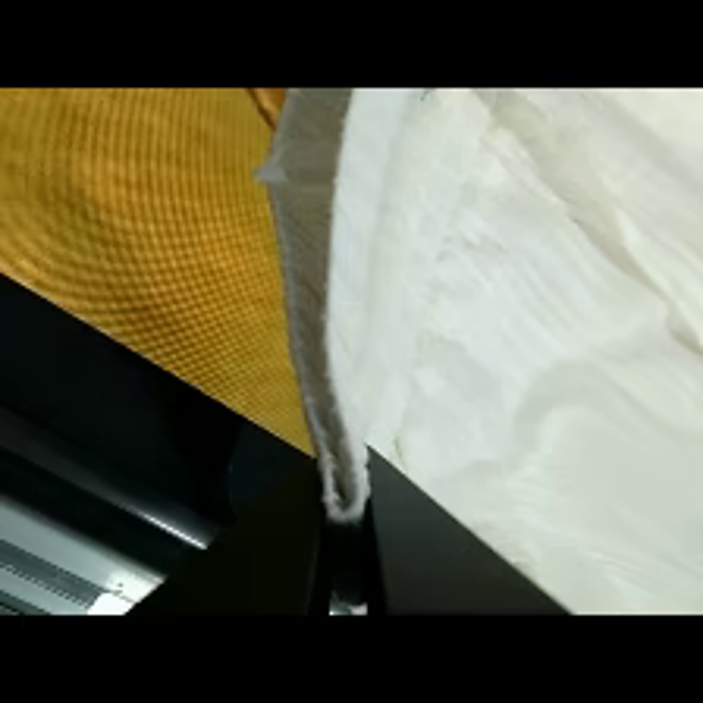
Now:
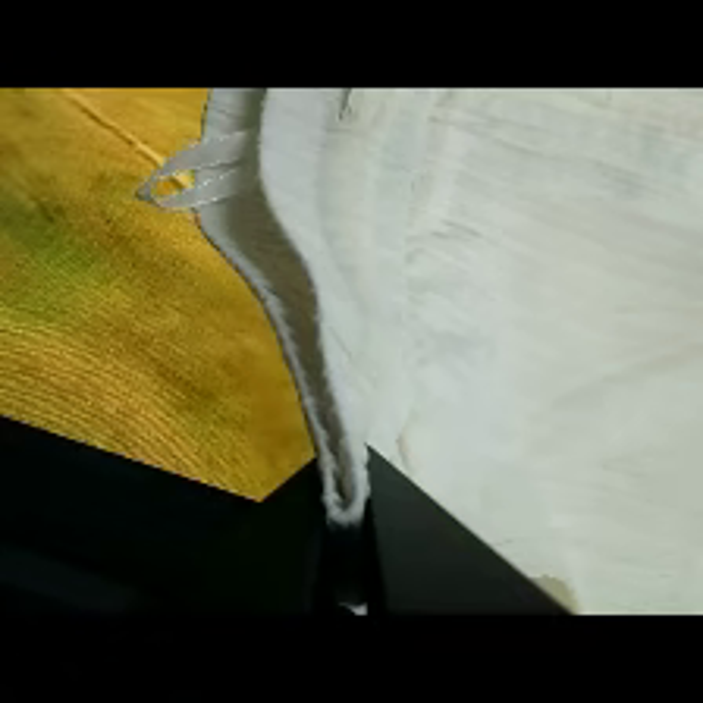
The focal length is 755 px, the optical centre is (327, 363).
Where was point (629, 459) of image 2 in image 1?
[569, 446]
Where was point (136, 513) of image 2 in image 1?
[126, 401]
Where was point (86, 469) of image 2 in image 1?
[88, 351]
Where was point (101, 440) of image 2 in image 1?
[110, 328]
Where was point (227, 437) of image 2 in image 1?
[227, 351]
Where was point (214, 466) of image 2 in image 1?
[210, 374]
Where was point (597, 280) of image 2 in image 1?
[583, 285]
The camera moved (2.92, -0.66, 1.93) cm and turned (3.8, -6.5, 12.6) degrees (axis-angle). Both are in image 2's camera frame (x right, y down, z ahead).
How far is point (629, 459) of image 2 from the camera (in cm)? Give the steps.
In image 1: (569, 446)
Lens distortion: small
Without the rotation = (569, 446) rotated by (-3.8, 6.5, -12.6) degrees = (688, 434)
Parallax in x = 688 - 629 = 59 px
Pixels from centre = 688 - 327 = 361 px
Depth = (focal length · move right - pixels from centre · move ahead) / parallax = (755 · 2.92 - 361 · 1.93) / 59 = (2204.6 - 696.73) / 59 = 1507.87 / 59 = 25.6 cm
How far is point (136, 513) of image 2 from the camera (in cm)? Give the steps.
In image 1: (126, 401)
Lens distortion: small
Without the rotation = (126, 401) rotated by (-3.8, 6.5, -12.6) degrees = (232, 483)
Parallax in x = 232 - 136 = 96 px
Pixels from centre = 232 - 327 = -95 px
Depth = (focal length · move right - pixels from centre · move ahead) / parallax = (755 · 2.92 - (-95) · 1.93) / 96 = (2204.6 - (-183.35)) / 96 = 2387.95 / 96 = 24.9 cm
